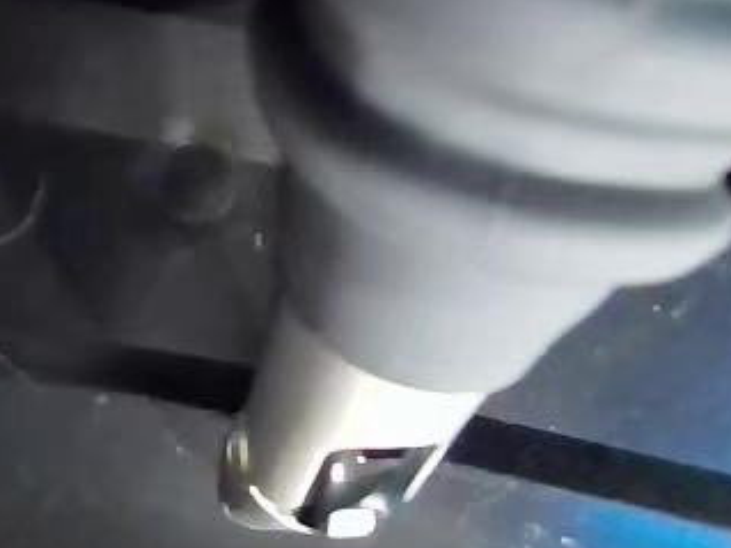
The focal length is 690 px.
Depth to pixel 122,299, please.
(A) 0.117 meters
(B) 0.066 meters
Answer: A
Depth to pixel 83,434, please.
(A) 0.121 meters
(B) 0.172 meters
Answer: A
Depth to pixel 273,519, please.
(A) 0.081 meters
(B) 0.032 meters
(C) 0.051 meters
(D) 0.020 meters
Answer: A
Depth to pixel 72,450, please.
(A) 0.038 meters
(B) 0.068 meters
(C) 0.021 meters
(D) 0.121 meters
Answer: D
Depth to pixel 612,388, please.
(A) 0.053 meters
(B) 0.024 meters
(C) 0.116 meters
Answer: C
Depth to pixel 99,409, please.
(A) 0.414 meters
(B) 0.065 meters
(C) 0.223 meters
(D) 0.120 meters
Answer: D
